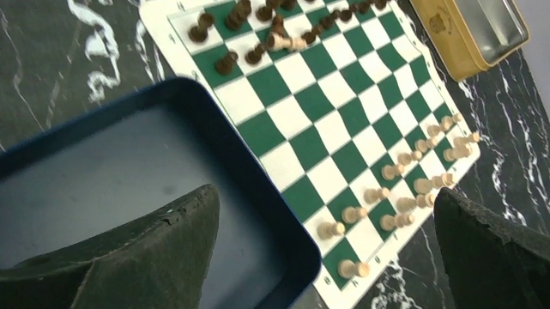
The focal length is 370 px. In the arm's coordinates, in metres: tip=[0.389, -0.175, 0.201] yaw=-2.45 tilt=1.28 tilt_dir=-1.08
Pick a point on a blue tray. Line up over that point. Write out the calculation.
Blue tray: at (111, 165)
Where the gripper would land: (194, 236)
Gap right in the picture ≈ -0.067 m
Gap up in the picture ≈ 0.046 m
Picture right, in the arm's axes = (cos(yaw), sin(yaw)) = (cos(-2.45), sin(-2.45)) = (-0.770, -0.638)
Picture up, in the arm's axes = (-sin(yaw), cos(yaw)) = (0.638, -0.770)
Move = gap right · picture right + gap up · picture up = -0.067 · (-0.770, -0.638) + 0.046 · (0.638, -0.770) = (0.081, 0.007) m
Target = tip + move = (0.389, -0.175) + (0.081, 0.007) = (0.470, -0.168) m
Length of the move = √(0.081² + 0.007²) = 0.081 m
Already lined up (within 0.02 m)? 0.081 ≥ 0.02, so no
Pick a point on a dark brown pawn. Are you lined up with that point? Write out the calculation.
Dark brown pawn: at (225, 63)
Where the gripper would land: (194, 236)
Gap right in the picture ≈ 0.004 m
Gap up in the picture ≈ 0.150 m
Picture right, in the arm's axes = (cos(yaw), sin(yaw)) = (cos(-2.45), sin(-2.45)) = (-0.770, -0.638)
Picture up, in the arm's axes = (-sin(yaw), cos(yaw)) = (0.638, -0.770)
Move = gap right · picture right + gap up · picture up = 0.004 · (-0.770, -0.638) + 0.150 · (0.638, -0.770) = (0.093, -0.118) m
Target = tip + move = (0.389, -0.175) + (0.093, -0.118) = (0.482, -0.293) m
Length of the move = √(0.093² + (-0.118)²) = 0.150 m
Lined up (within 0.02 m)? 0.150 ≥ 0.02, so no
